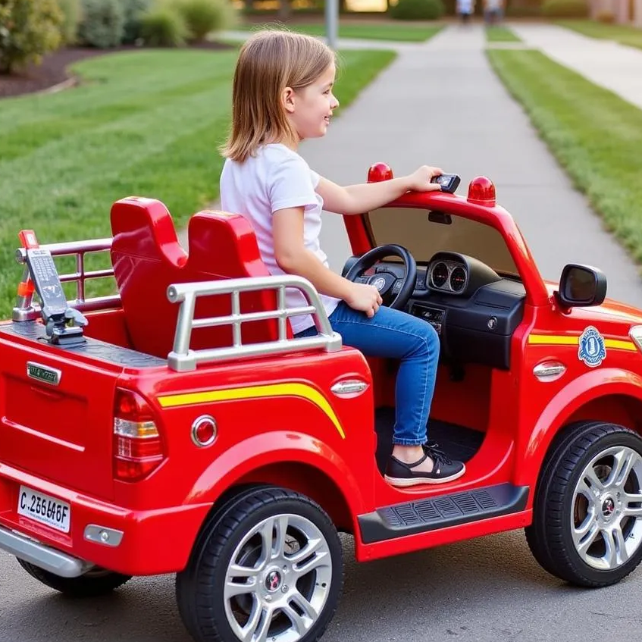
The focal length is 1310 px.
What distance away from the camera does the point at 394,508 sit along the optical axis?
13.4 ft

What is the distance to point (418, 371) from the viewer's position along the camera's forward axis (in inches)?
162

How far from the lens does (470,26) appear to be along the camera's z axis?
63.6 metres

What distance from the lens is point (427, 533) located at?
4058mm

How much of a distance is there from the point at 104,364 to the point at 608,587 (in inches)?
76.4

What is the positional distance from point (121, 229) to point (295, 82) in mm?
713

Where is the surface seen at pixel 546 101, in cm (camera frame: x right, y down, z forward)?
(369, -359, 2151)

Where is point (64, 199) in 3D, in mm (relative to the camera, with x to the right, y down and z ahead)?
(-2264, -1072, 11620)

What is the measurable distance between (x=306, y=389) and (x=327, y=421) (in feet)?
0.41

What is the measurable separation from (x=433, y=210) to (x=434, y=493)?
974 millimetres

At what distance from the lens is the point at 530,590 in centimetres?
440

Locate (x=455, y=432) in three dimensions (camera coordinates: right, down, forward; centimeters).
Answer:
(47, 39, 463)

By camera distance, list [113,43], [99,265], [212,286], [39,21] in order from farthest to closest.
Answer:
1. [113,43]
2. [39,21]
3. [99,265]
4. [212,286]

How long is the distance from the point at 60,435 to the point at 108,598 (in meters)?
0.83

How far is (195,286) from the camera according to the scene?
3451 mm

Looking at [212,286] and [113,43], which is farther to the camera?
[113,43]

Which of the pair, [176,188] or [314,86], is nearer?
[314,86]

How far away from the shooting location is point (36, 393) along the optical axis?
3.82 m

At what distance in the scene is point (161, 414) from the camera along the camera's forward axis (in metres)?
3.41

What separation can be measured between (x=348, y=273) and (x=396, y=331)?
25.1 inches

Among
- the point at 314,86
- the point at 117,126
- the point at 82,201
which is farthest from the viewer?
the point at 117,126

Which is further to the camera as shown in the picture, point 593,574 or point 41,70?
point 41,70

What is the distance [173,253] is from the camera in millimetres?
4002
